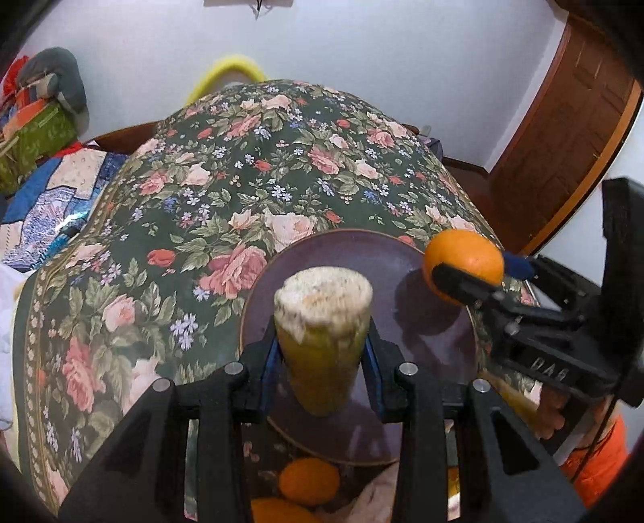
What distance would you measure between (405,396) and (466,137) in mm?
2124

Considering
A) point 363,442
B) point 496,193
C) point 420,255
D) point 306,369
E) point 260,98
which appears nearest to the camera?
point 306,369

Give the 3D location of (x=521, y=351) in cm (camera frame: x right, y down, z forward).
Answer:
(8.9, 4.1, 7.8)

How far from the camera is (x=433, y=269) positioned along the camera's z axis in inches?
5.69

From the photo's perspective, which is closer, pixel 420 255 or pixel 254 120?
pixel 420 255

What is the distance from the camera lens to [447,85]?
1.15m

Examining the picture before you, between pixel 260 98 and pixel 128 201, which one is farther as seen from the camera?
pixel 260 98

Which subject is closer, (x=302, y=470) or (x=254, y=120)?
(x=302, y=470)

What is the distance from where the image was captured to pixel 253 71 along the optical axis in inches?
36.49

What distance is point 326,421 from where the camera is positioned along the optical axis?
0.14 m

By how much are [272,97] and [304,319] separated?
1.441ft

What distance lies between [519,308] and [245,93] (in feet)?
1.70

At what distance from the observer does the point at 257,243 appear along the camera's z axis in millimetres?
223

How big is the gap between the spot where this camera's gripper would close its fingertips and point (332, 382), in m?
0.04

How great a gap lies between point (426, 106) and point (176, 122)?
4.988ft

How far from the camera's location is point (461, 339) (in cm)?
18.8

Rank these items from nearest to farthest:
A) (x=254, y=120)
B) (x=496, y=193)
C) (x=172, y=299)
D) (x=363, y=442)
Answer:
(x=363, y=442)
(x=172, y=299)
(x=254, y=120)
(x=496, y=193)

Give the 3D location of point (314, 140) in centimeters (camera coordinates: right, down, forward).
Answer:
(-1.3, -18.5, 35.4)

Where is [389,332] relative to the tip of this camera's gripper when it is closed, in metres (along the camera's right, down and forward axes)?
(0.055, 0.025, 0.060)

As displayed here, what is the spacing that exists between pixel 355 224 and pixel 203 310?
181mm

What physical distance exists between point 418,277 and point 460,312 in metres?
0.05

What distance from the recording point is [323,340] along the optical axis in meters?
0.09

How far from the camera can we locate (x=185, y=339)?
0.15 metres

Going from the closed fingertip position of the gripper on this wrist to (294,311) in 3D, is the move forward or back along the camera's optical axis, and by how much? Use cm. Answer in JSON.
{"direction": "back", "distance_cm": 4.5}

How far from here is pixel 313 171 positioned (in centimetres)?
31.5

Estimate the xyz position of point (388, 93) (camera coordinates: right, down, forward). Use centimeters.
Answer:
(39.3, -99.0, 119.5)

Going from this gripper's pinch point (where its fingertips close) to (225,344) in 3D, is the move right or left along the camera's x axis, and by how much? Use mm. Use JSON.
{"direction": "left", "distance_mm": 67}
